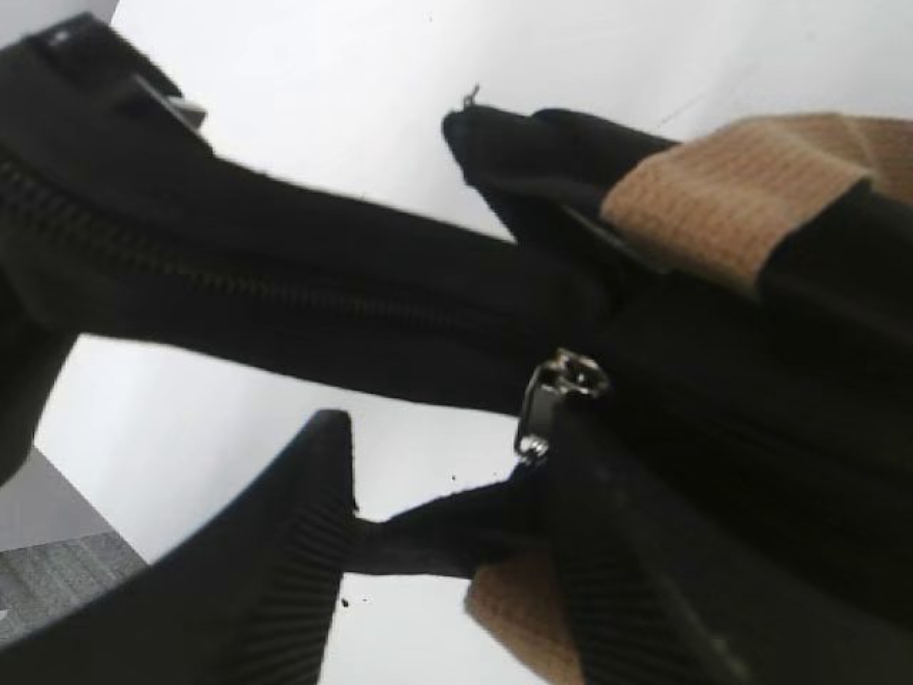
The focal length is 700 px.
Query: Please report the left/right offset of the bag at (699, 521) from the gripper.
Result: Right 2.8 cm.
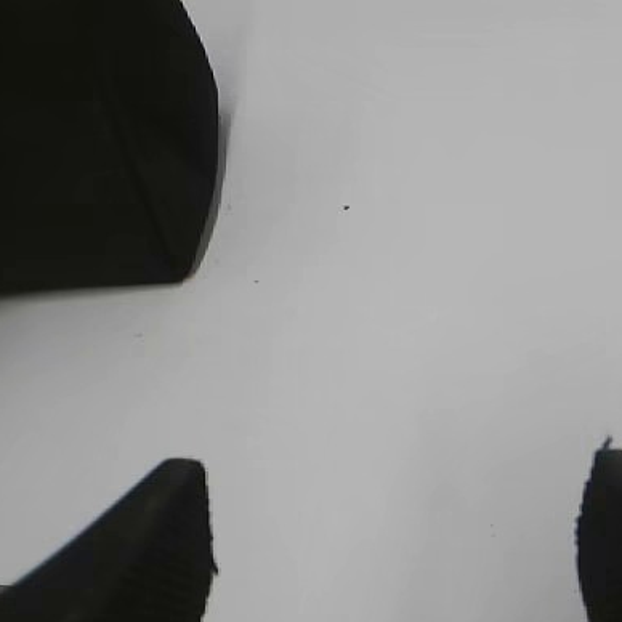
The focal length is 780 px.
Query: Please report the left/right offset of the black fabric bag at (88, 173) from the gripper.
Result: Left 13.6 cm.
